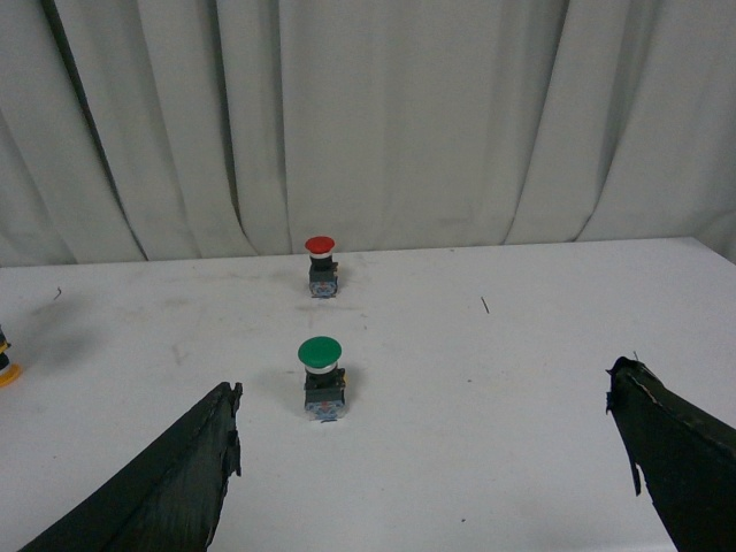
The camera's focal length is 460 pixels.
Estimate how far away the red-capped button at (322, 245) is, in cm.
58.7
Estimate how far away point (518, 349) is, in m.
0.514
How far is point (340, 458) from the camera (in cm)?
39.4
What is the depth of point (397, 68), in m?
0.560
